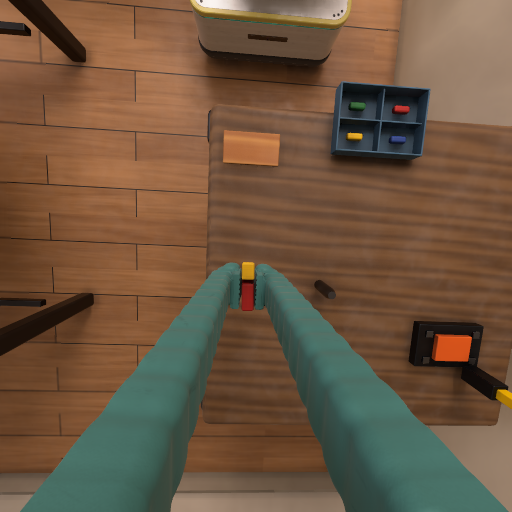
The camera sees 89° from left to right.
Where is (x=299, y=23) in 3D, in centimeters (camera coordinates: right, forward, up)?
(13.9, 82.6, 74.5)

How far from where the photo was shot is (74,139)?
1089mm

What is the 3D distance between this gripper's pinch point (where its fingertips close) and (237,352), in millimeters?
214

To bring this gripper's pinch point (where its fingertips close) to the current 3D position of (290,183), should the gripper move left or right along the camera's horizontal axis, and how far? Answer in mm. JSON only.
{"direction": "right", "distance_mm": 68}

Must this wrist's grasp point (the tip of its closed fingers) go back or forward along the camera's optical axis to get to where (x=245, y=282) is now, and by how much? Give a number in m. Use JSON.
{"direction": "back", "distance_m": 0.026}

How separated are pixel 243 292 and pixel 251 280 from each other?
0.050ft

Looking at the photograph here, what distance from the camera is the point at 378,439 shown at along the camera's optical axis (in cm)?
6.7

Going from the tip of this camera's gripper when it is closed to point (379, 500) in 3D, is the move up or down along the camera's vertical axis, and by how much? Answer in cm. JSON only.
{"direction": "down", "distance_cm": 2.2}

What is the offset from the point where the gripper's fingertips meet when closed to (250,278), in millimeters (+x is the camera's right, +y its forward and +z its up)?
(5, -36, 10)

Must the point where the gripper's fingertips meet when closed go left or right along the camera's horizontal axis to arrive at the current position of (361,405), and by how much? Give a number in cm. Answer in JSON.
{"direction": "right", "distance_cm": 4.3}

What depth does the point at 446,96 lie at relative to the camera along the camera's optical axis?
0.819m

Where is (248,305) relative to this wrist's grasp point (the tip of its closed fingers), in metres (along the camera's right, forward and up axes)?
(0.002, -0.028, -0.019)

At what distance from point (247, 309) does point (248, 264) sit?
49 mm

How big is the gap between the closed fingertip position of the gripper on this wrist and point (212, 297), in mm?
118

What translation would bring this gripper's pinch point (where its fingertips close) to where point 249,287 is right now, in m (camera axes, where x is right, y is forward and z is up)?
(0.004, -0.030, 0.000)

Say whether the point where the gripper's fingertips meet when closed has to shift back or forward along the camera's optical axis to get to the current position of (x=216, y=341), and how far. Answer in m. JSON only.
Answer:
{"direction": "back", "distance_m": 0.138}

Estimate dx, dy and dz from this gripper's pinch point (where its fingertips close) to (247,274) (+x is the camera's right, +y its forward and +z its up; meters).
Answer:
(0.002, -0.037, 0.015)

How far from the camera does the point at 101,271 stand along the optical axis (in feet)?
3.829

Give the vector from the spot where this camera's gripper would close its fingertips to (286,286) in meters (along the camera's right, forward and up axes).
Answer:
(0.038, -0.067, 0.006)
